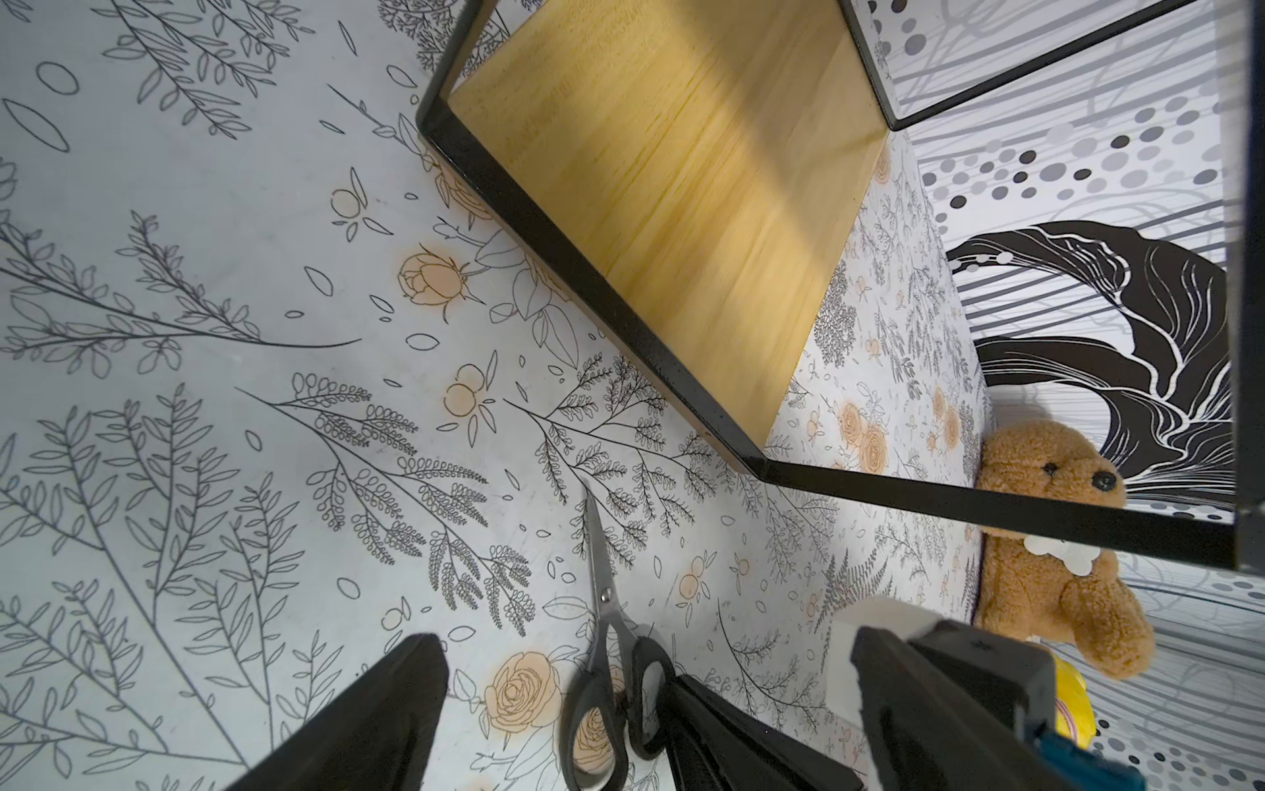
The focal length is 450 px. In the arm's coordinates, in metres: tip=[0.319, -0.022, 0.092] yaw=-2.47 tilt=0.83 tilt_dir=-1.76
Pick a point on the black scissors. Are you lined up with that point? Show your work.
Black scissors: pixel (590, 693)
Where the gripper would land, going straight down: (492, 556)
Gap right in the image ≈ 0.040 m
Gap up in the image ≈ -0.059 m
Image right, in the arm's axes = (cos(yaw), sin(yaw)) = (cos(-2.47), sin(-2.47)) = (-0.783, -0.622)
Image up, in the arm's axes = (-sin(yaw), cos(yaw)) = (0.622, -0.783)
Move = gap right · image right + gap up · image up = 0.040 · (-0.783, -0.622) + (-0.059) · (0.622, -0.783) = (-0.068, 0.021) m
Goal = tip + move = (0.319, -0.022) + (-0.068, 0.021) = (0.251, -0.001) m
Distance to move = √((-0.068)² + 0.021²) = 0.071 m
Lined up (within 0.02 m)? 0.071 ≥ 0.02, so no
